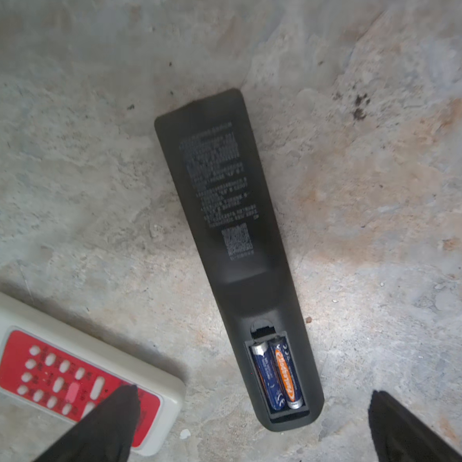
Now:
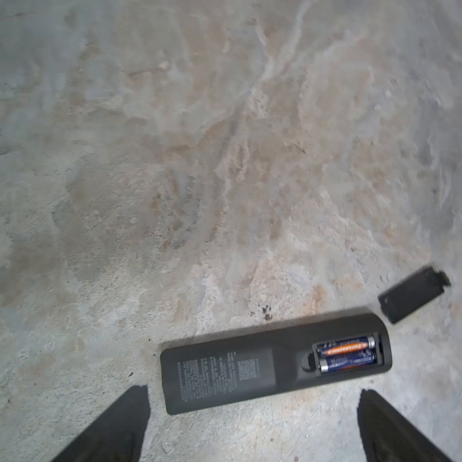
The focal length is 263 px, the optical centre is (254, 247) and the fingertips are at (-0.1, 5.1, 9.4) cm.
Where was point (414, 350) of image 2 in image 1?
out of view
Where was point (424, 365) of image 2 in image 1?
out of view
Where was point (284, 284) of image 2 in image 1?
[408, 71]
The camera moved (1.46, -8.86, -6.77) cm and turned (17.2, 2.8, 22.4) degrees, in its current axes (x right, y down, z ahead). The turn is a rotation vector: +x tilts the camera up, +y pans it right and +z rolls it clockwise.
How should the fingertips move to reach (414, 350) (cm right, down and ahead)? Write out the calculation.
Same point in image 1: out of view, so can't triangulate
Depth by eye ≈ 22.4 cm
Right of the camera ≈ 13.7 cm
Down from the camera ≈ 8.2 cm
Offset = (right, down, depth) − fingertips = (13.7, 8.2, 22.4) − (-0.1, 5.1, 9.4) = (13.8, 3.1, 13.0) cm
Between the fingers? no
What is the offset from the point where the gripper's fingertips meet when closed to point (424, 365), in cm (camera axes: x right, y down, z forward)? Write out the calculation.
Same point in image 1: out of view, so can't triangulate
Depth by eye ≈ 22.4 cm
Right of the camera ≈ 14.6 cm
Down from the camera ≈ 9.3 cm
Offset = (right, down, depth) − fingertips = (14.6, 9.3, 22.4) − (-0.1, 5.1, 9.4) = (14.7, 4.2, 13.0) cm
Between the fingers? no
